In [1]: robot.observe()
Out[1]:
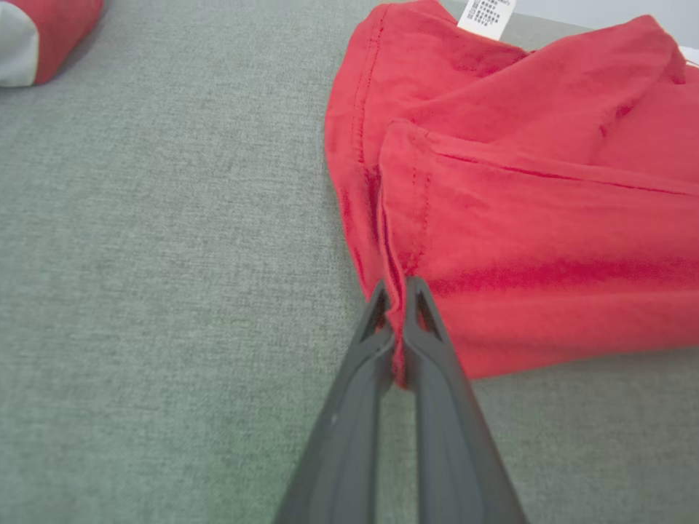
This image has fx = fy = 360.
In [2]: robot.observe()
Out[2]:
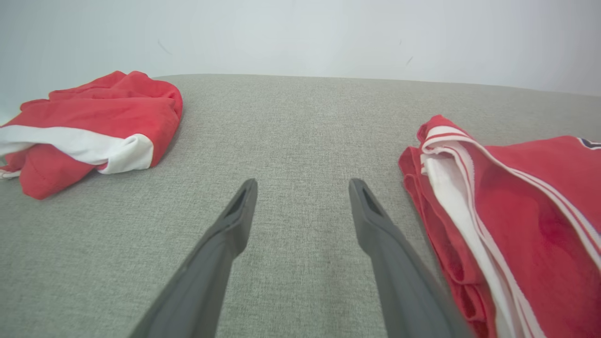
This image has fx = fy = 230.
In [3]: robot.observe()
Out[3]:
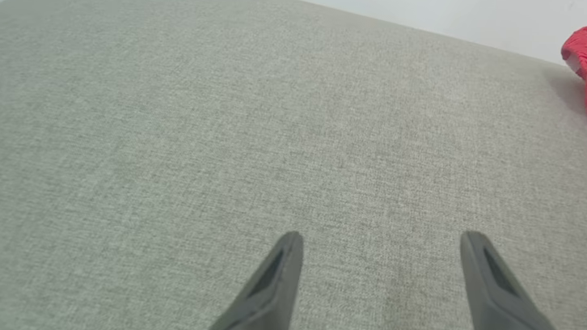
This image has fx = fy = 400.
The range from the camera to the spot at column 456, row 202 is eighteen centimetres.
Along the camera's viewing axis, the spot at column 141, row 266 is sixteen centimetres out.
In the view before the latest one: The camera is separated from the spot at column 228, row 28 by forty-nine centimetres.
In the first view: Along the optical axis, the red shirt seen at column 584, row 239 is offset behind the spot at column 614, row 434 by two centimetres.
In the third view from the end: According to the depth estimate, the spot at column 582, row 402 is eleven centimetres from the camera.
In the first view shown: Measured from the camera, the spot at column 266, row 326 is twelve centimetres away.
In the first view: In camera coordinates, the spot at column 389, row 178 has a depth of fourteen centimetres.
